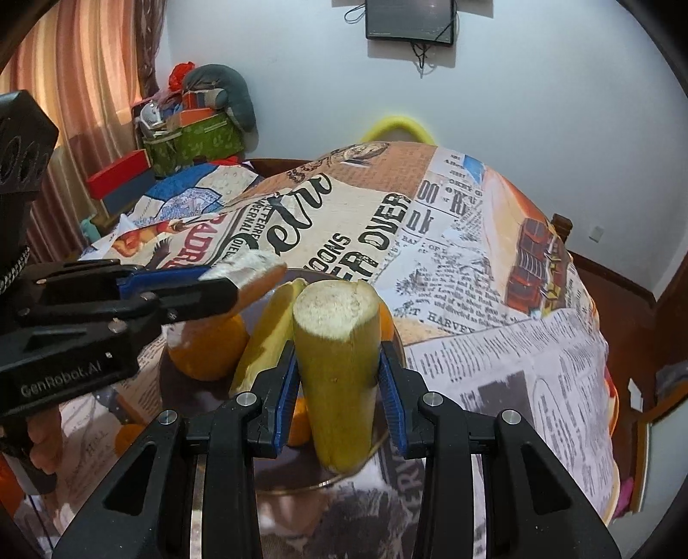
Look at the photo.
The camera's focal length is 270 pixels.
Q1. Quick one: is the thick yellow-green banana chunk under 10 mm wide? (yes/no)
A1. No

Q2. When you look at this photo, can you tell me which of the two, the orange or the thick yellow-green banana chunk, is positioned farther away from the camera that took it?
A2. orange

